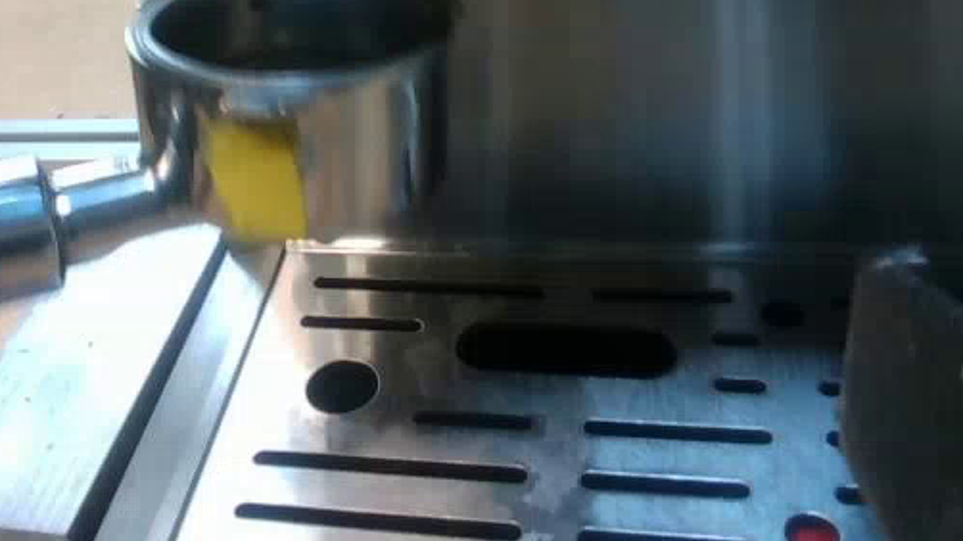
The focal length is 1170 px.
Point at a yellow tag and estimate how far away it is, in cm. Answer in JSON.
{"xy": [256, 175], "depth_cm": 20.6}
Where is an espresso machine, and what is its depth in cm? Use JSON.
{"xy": [662, 52], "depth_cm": 29.9}
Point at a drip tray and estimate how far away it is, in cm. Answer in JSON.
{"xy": [547, 444], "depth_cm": 27.7}
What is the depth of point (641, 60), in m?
0.30
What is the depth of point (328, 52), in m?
0.24
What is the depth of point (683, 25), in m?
0.29
